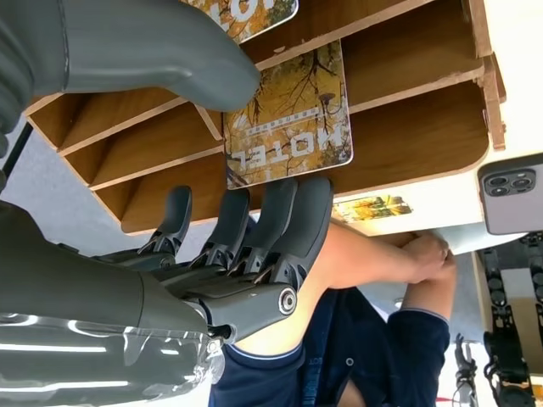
Prompt: Point column 128, row 165 and point column 153, row 204: which one is nearer to the camera?
Response: Between point column 153, row 204 and point column 128, row 165, the nearer to the camera turns out to be point column 128, row 165.

Prompt: Of point column 512, row 165 and point column 434, row 298, which one is farther from the camera?
Response: Given point column 434, row 298 and point column 512, row 165, the farther one from the lens is point column 434, row 298.

Prompt: Distance of point column 433, row 333 from the lens in cm? Round it.
Response: Point column 433, row 333 lies at roughly 75 centimetres from the camera.

Prompt: distance point column 153, row 204 and point column 434, row 298
(in cm) Round it.
Response: The real-world distance between point column 153, row 204 and point column 434, row 298 is approximately 73 centimetres.

Prompt: Where along the depth axis is point column 417, row 159, counting from the camera in cm? Round it.
Response: From where the picture was taken, point column 417, row 159 is about 13 centimetres away.

Prompt: Estimate the distance that separates point column 433, row 333 and point column 512, row 165. (in cm) Round it.
Response: The Euclidean distance from point column 433, row 333 to point column 512, row 165 measures 54 centimetres.

Prompt: How distant is point column 128, row 165 from point column 417, row 159 in cm? Round it.
Response: Measured in 3D, the distance from point column 417, row 159 to point column 128, row 165 is 13 centimetres.

Prompt: Say whether point column 406, row 147 is located less than 7 centimetres from the camera that shot this. (yes/no)
Response: no

